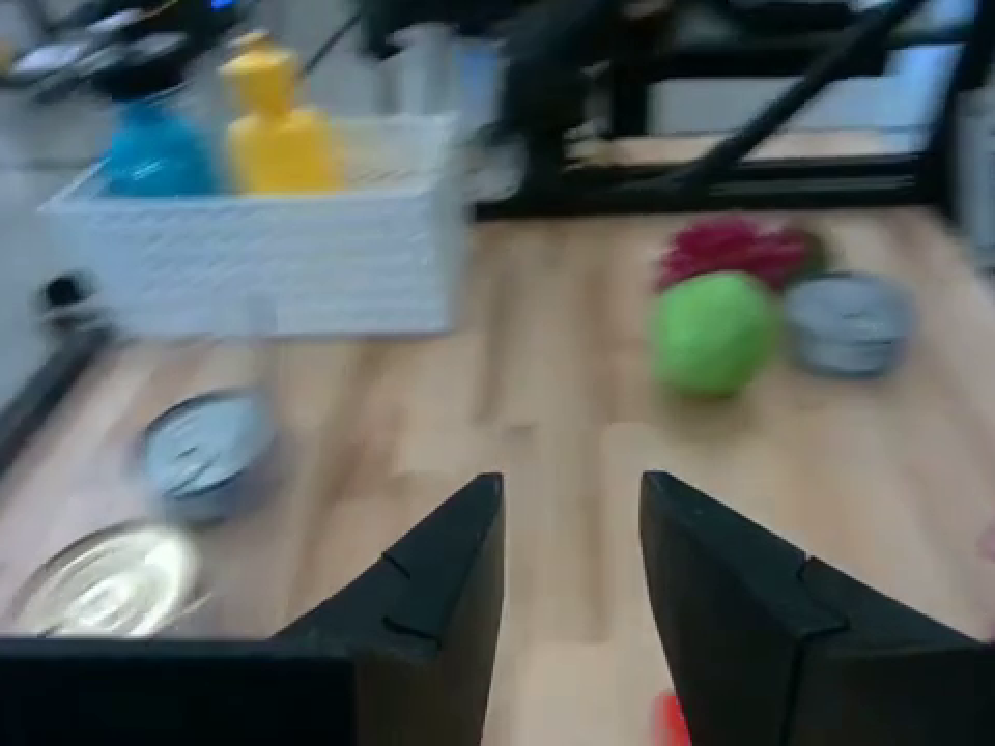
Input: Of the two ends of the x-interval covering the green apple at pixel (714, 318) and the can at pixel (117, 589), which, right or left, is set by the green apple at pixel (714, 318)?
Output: right
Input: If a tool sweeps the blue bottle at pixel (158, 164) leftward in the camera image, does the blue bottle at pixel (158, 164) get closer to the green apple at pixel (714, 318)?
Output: no
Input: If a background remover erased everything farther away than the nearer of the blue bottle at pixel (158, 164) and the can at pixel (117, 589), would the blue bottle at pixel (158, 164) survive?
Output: no
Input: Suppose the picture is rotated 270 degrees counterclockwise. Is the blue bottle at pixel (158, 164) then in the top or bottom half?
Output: top
